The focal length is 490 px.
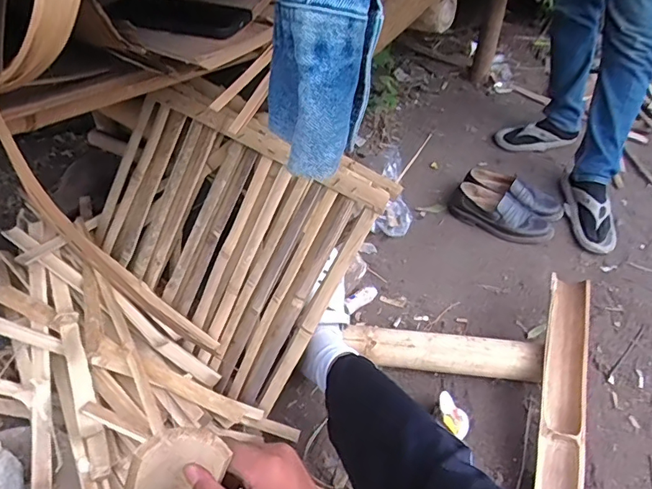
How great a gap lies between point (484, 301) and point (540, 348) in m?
0.196

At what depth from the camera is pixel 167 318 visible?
0.880m

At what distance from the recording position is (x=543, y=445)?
0.854 meters

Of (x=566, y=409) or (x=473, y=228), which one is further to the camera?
(x=473, y=228)

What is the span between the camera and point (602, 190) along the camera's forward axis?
53.66 inches

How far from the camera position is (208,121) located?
2.837ft

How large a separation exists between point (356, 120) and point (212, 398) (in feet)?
2.134

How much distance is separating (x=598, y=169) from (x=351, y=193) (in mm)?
911

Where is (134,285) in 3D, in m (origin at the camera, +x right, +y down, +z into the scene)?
(-0.348, 0.074, 0.898)

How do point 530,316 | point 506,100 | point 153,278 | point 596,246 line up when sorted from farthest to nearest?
point 506,100 → point 596,246 → point 530,316 → point 153,278

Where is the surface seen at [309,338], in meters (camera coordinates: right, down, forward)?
(-0.027, 0.154, 0.807)

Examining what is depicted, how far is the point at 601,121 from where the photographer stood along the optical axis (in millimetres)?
1250

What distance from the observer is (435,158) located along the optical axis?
5.068 feet

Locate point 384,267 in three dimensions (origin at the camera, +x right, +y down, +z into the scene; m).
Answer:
(0.145, 0.058, 1.231)

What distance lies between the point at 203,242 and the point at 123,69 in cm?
39.8

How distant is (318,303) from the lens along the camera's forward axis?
2.641 ft

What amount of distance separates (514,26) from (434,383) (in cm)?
173.9

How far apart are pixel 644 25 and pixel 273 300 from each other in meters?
1.116

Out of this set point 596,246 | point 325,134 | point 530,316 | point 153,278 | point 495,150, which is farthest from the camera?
point 495,150

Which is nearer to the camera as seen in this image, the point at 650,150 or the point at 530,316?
the point at 530,316

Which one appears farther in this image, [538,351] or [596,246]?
[596,246]

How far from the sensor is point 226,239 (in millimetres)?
868

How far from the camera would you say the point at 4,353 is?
3.115 ft
